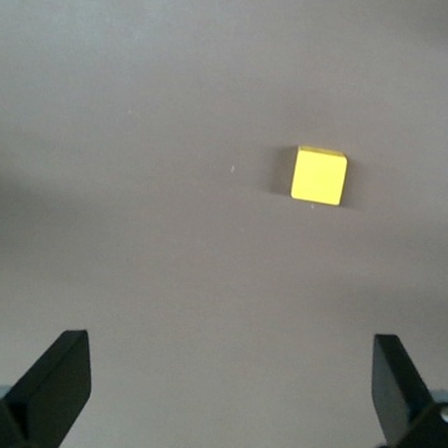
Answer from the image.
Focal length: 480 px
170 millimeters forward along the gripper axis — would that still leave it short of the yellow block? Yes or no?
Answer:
Yes.
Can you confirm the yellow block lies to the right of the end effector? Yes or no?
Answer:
Yes.
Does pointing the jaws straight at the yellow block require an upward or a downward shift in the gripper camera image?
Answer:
Up.
